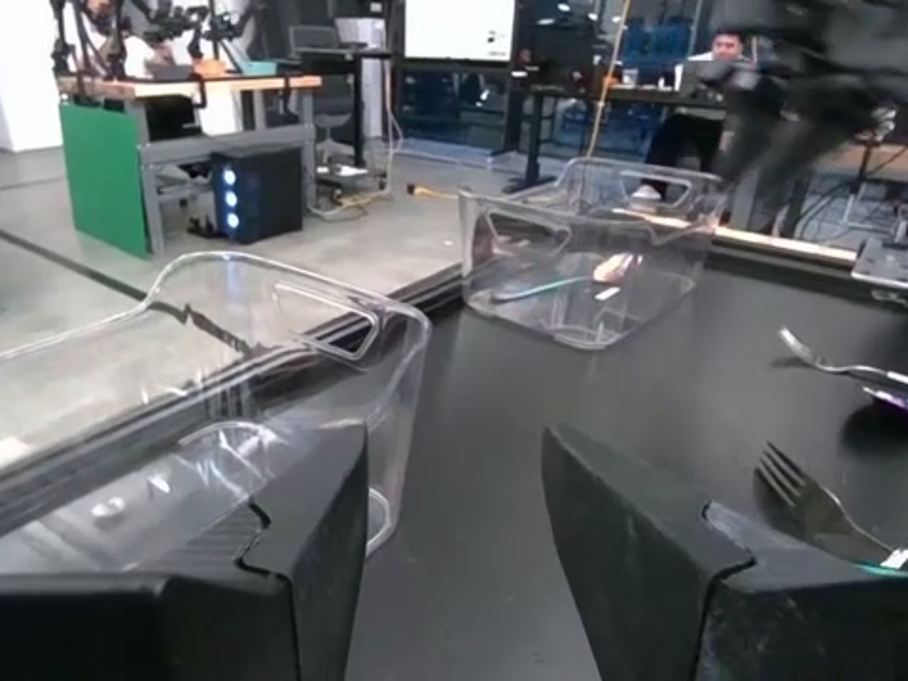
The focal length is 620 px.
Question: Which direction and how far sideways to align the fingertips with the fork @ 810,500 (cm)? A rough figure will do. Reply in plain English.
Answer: The off-center distance of the fork @ 810,500 from the gripper centerline is 21 cm to the right.

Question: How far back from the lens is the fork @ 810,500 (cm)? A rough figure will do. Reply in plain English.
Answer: Judging by eye, the fork @ 810,500 is 32 cm from the camera.

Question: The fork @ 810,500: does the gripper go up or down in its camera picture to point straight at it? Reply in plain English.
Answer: Pointing the TCP at the fork @ 810,500 means moving it in the image down.

